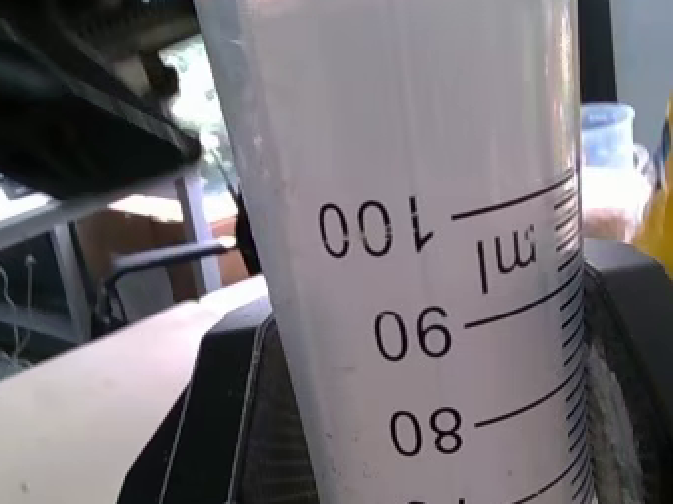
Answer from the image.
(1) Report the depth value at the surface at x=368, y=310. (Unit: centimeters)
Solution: 7.1 centimeters.
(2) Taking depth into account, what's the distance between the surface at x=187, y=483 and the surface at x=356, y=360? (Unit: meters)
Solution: 0.019 meters.
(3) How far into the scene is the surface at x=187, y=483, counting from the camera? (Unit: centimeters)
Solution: 6.4 centimeters.
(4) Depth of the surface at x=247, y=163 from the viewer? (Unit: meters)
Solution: 0.073 meters.
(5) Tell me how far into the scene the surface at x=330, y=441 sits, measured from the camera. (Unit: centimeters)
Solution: 7.9 centimeters.
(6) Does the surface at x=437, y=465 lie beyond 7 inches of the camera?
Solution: No.
